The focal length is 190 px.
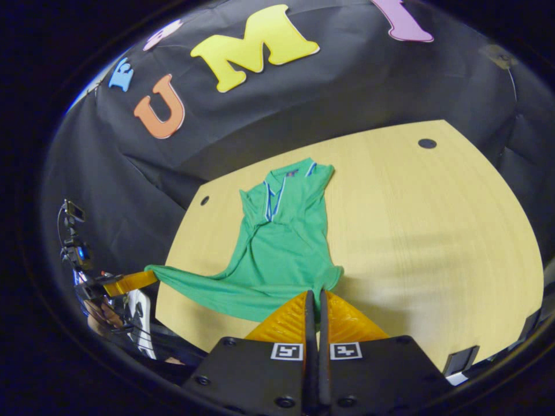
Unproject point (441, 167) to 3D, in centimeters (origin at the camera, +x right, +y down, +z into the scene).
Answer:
(36.0, -11.2, 28.6)

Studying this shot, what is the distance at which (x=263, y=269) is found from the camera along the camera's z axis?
0.370m

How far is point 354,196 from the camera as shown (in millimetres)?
376

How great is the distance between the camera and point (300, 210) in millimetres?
419

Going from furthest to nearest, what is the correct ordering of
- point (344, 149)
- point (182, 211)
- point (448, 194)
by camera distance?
point (182, 211), point (344, 149), point (448, 194)

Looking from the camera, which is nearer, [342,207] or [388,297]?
[388,297]

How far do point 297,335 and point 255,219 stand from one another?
1.332 ft

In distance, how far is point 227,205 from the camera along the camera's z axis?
2.067 feet

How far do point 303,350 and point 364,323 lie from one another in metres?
0.045

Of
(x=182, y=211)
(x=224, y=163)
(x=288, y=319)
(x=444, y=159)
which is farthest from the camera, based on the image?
(x=182, y=211)

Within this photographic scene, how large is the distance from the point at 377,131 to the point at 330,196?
0.326 metres

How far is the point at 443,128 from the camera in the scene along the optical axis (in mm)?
342

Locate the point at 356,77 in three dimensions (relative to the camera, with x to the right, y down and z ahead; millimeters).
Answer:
(195, -421, 359)

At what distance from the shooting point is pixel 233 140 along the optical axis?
25.48 inches

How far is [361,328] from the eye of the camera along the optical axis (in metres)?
0.075

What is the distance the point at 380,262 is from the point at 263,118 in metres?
0.568

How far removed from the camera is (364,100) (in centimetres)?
42.0

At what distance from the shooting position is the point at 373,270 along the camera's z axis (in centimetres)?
25.5

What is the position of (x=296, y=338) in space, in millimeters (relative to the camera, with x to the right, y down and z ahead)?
(6, 77, 73)

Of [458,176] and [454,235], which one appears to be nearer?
[454,235]

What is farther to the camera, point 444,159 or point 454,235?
point 444,159

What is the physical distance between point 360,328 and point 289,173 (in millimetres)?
515

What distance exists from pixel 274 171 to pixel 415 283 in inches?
20.73
